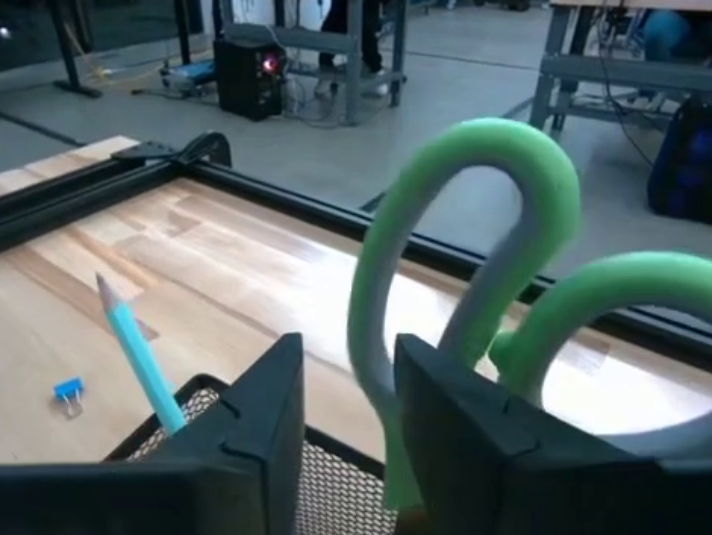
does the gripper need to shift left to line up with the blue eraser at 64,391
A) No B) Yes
B)
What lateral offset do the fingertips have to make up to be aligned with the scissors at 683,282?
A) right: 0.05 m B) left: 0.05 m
A)
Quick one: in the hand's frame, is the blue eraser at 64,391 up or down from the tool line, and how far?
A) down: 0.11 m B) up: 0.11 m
A)
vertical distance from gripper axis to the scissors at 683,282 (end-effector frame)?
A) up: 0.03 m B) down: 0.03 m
A)
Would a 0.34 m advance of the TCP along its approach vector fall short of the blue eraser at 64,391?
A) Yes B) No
B)
